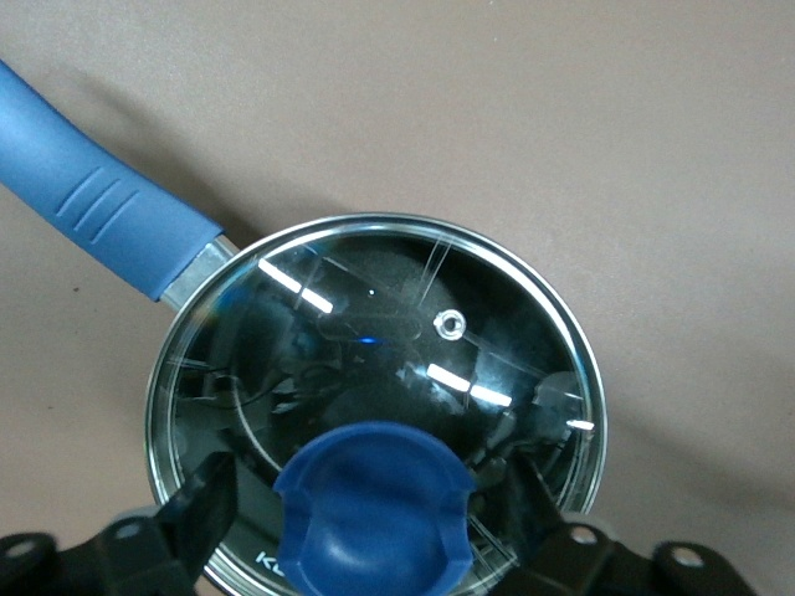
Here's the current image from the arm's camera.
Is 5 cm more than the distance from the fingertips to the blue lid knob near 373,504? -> yes
